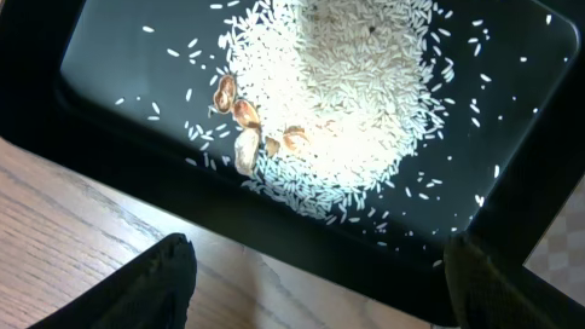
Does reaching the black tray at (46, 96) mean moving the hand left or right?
Left.

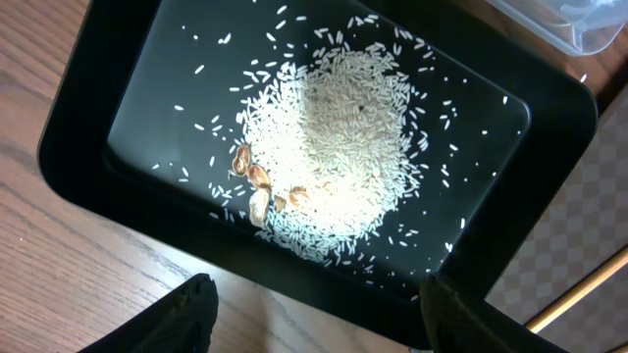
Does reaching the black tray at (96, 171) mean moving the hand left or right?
Left.

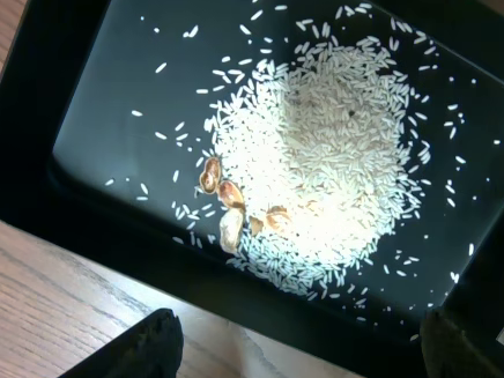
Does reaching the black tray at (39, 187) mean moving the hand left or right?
Left.

